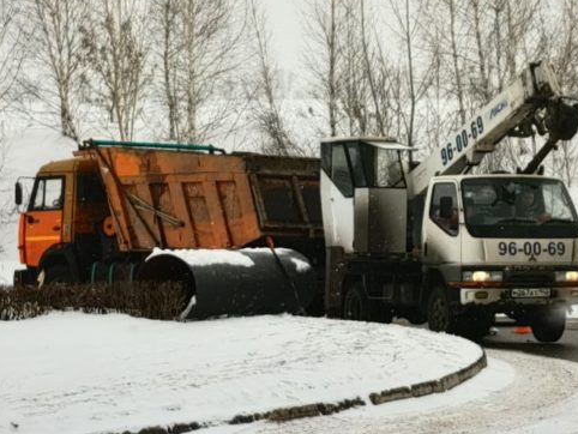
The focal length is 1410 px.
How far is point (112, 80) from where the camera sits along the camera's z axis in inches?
2064

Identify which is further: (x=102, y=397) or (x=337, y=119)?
(x=337, y=119)

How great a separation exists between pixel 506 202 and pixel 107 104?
34111mm

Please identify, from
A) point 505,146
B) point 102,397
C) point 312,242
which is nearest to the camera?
point 102,397

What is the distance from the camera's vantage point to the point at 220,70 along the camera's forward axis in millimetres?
53128

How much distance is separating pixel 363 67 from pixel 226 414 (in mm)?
35847

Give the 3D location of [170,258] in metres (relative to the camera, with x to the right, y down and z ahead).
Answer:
(-1.75, 0.61, 21.02)

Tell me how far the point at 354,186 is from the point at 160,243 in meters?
3.78

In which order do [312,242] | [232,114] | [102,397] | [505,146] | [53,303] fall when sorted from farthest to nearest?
1. [232,114]
2. [505,146]
3. [312,242]
4. [53,303]
5. [102,397]

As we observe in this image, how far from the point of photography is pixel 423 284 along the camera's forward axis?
21431mm

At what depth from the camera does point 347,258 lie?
73.8 feet

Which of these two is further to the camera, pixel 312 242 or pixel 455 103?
pixel 455 103

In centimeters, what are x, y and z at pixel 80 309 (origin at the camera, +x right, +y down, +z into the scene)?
(-290, 129, 1979)

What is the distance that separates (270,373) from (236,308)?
6.23 meters

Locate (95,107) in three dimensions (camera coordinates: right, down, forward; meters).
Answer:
(-7.67, -4.34, 55.64)

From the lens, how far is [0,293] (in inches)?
754

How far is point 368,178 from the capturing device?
22650 millimetres

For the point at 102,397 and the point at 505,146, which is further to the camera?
the point at 505,146

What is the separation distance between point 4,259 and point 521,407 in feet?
119

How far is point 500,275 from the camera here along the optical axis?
2038 cm

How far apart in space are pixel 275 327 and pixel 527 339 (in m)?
5.47

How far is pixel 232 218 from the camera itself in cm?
2332

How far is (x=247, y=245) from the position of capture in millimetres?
23130
